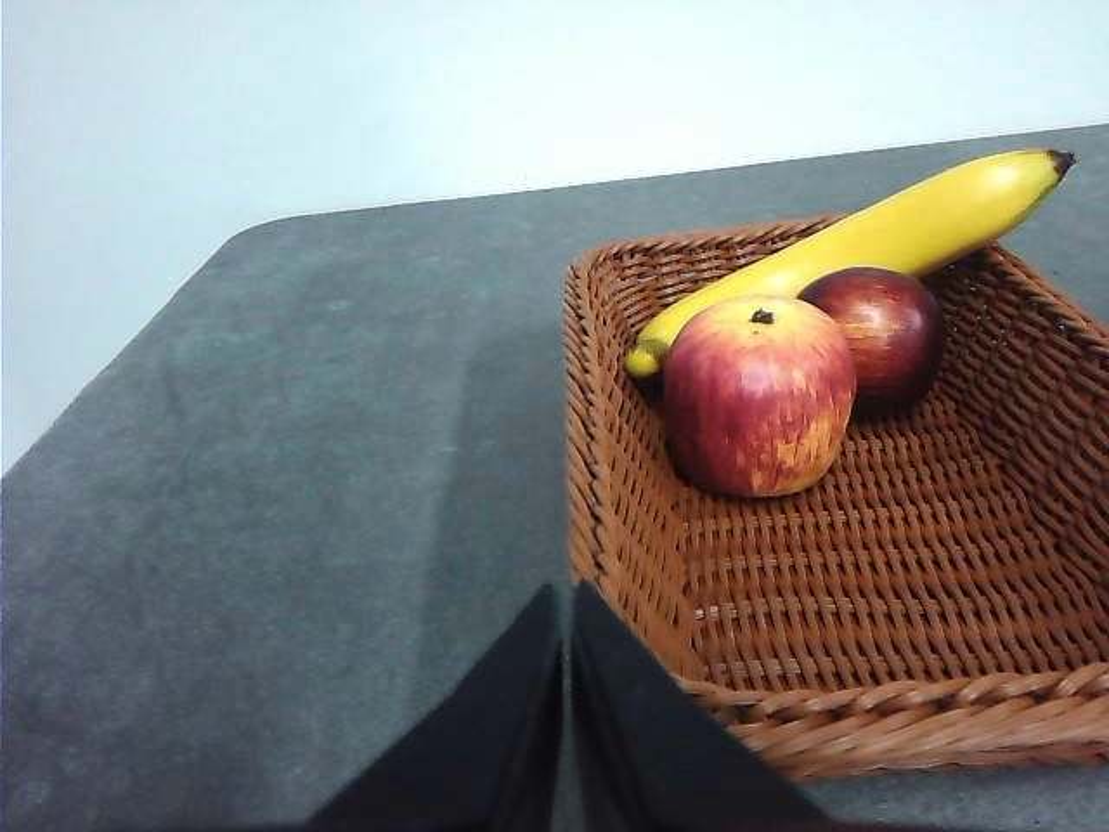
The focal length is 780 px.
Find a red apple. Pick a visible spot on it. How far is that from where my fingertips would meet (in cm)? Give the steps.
Where the fingertips would meet: pixel (573, 606), depth ~ 12.3 cm
Red apple: pixel (759, 368), depth ~ 26.7 cm
Forward = object depth - fingertip depth = 26.7 - 12.3 = 14.4 cm
Right of the fingertips ~ 6.4 cm
Down from the fingertips ~ -4.6 cm
Straight-line distance = sqrt(forward**2 + right**2 + down**2) = sqrt(14.4**2 + 6.4**2 + (-4.6)**2) = 16.4 cm
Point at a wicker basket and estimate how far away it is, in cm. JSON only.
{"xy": [903, 614], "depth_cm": 25.2}
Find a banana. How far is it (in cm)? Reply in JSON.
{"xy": [960, 208], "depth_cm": 33.4}
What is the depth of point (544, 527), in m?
0.315
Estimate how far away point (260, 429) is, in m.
0.402
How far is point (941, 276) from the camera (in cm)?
37.4
